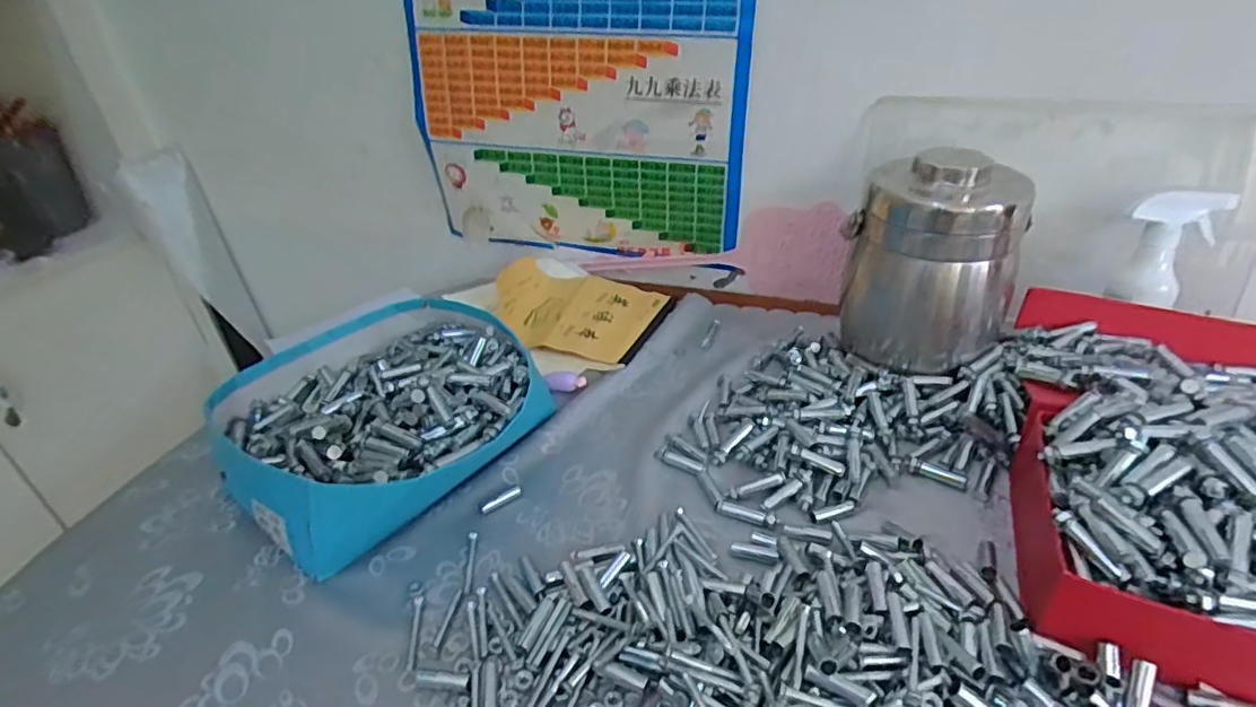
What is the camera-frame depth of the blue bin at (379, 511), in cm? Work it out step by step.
Edges: (239, 507), (500, 321)
Real size across the line of sight ~ 32.2 cm
Size in the image = sqrt((500 - 239)**2 + (507 - 321)**2) = 320 px
Focal length ~ 630 px
Distance = focal length * real size / size in the image = 630 * 32.2 / 320 = 63.4 cm
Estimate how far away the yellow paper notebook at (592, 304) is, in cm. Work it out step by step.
Edges: (495, 282), (655, 327)
Real size across the line of sight ~ 22.4 cm
Size in the image = sqrt((655 - 495)**2 + (327 - 282)**2) = 166 px
Distance = focal length * real size / size in the image = 630 * 22.4 / 166 = 85.0 cm
